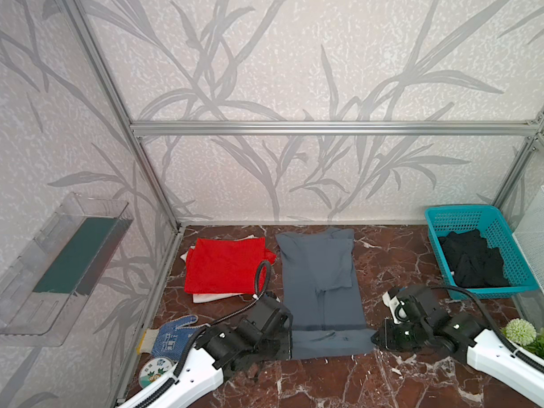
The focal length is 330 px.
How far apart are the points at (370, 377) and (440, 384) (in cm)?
18.3
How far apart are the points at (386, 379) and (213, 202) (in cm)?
84.8
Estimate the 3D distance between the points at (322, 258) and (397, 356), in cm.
39.3
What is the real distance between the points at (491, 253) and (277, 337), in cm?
81.2
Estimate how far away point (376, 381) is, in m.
0.868
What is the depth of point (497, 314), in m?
1.001
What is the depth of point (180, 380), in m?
0.479
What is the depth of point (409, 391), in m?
0.854
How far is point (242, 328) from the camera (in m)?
0.590
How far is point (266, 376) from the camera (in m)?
0.875
